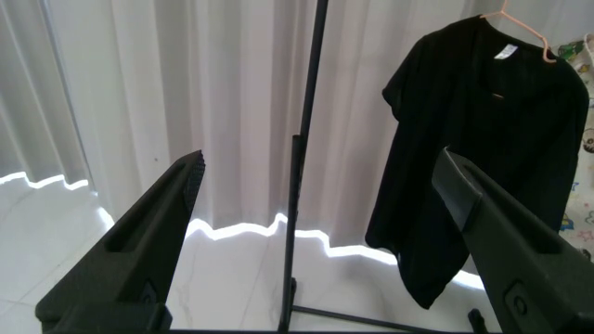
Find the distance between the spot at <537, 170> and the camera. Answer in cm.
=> It's 47.9cm away.
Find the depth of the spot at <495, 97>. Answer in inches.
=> I'd estimate 21.8in.
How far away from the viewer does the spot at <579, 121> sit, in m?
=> Maybe 0.429m.
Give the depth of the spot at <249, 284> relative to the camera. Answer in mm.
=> 1222mm, roughly.
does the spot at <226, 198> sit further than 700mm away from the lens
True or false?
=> True.
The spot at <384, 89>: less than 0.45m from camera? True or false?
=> False.
